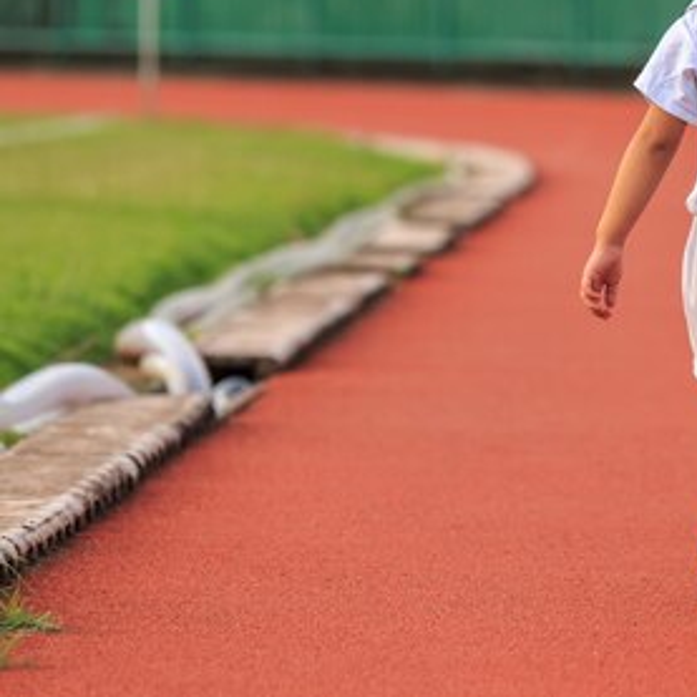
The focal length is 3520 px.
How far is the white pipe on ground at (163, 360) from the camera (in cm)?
1087.5
